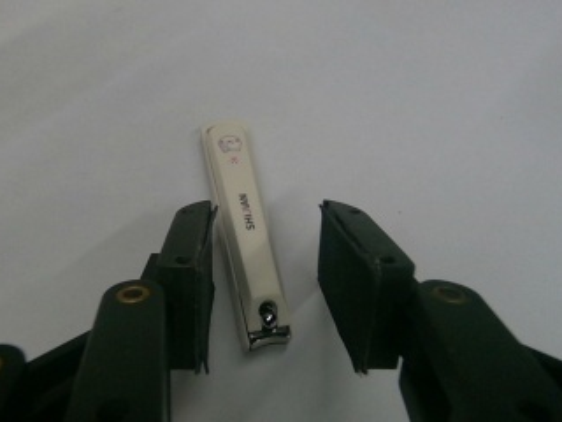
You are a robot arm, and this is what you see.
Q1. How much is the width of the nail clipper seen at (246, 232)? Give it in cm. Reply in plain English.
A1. The nail clipper seen at (246, 232) is approximately 1.3 cm in width.

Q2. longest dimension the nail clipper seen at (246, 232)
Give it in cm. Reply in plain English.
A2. End to end, the nail clipper seen at (246, 232) spans about 6.8 cm.

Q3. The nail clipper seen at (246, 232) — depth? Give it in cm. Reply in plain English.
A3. From the lens, the nail clipper seen at (246, 232) is about 10.4 cm away.

